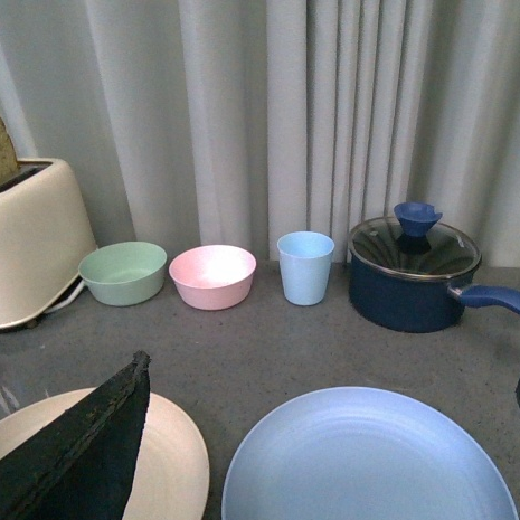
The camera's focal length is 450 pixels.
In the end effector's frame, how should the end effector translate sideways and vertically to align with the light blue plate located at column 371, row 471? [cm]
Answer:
6.0 to the right; 27.1 down
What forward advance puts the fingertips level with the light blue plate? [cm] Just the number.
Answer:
17.2
